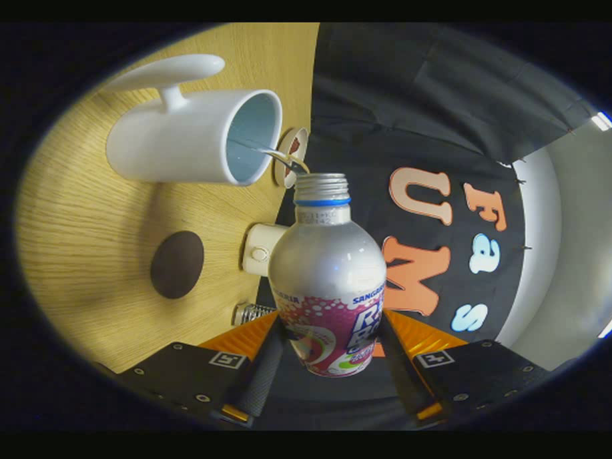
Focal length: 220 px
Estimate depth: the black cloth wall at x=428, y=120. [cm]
approximately 70.6 cm
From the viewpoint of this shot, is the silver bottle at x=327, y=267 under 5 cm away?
nope
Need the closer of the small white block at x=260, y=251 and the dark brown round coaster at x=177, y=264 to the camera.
the dark brown round coaster
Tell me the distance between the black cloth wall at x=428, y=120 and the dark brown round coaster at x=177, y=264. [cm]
approximately 100.1 cm
